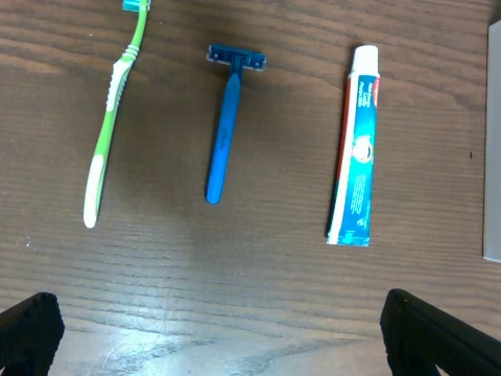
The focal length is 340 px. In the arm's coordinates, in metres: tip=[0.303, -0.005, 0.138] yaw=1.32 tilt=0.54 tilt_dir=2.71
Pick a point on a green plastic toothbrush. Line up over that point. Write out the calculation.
Green plastic toothbrush: at (93, 192)
Spot straight below the gripper: (190, 252)
Error right in the image ≈ -0.066 m
Error up in the image ≈ 0.041 m
Image right, in the arm's axes = (cos(yaw), sin(yaw)) = (cos(1.32), sin(1.32)) = (0.248, 0.969)
Image up, in the arm's axes = (-sin(yaw), cos(yaw)) = (-0.969, 0.248)
Move = error right * image right + error up * image up = -0.066 * (0.248, 0.969) + 0.041 * (-0.969, 0.248) = (-0.056, -0.054) m
Target = tip + move = (0.303, -0.005) + (-0.056, -0.054) = (0.247, -0.059) m
Length of the move = sqrt((-0.056)^2 + (-0.054)^2) = 0.078 m
Lined up before moving (within 0.02 m)? 0.078 >= 0.02, so no
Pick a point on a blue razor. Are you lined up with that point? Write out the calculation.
Blue razor: at (239, 57)
Spot straight below the gripper: (190, 252)
Error right in the image ≈ 0.032 m
Error up in the image ≈ 0.139 m
Image right, in the arm's axes = (cos(yaw), sin(yaw)) = (cos(1.32), sin(1.32)) = (0.248, 0.969)
Image up, in the arm's axes = (-sin(yaw), cos(yaw)) = (-0.969, 0.248)
Move = error right * image right + error up * image up = 0.032 * (0.248, 0.969) + 0.139 * (-0.969, 0.248) = (-0.127, 0.065) m
Target = tip + move = (0.303, -0.005) + (-0.127, 0.065) = (0.176, 0.060) m
Length of the move = sqrt((-0.127)^2 + 0.065^2) = 0.143 m
Lined up (within 0.02 m)? 0.143 >= 0.02, so no
